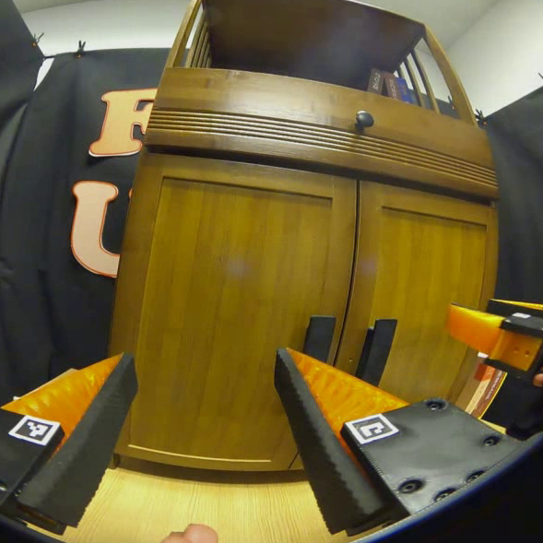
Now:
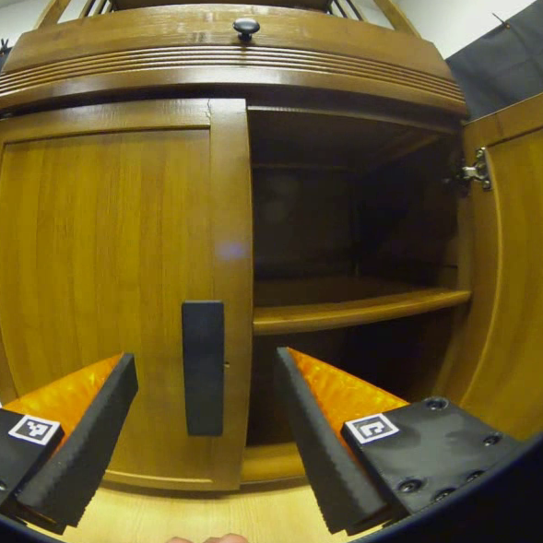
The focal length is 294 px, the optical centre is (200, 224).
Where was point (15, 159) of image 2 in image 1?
[174, 193]
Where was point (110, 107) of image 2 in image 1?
[259, 167]
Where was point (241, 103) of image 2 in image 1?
[353, 184]
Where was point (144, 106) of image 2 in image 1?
[285, 173]
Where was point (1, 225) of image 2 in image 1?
[158, 249]
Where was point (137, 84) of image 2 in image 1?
[283, 155]
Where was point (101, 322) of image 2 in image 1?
[236, 330]
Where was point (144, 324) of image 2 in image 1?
[267, 333]
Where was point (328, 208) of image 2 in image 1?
hidden
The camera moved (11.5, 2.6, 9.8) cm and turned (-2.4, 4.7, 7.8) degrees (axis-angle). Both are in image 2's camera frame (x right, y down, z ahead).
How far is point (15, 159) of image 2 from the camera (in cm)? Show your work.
In image 1: (174, 193)
Lens distortion: too large to triangulate
Estimated depth ≈ 23.6 cm
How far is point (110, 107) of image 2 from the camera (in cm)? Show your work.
In image 1: (259, 167)
Lens distortion: too large to triangulate
Estimated depth ≈ 24.0 cm
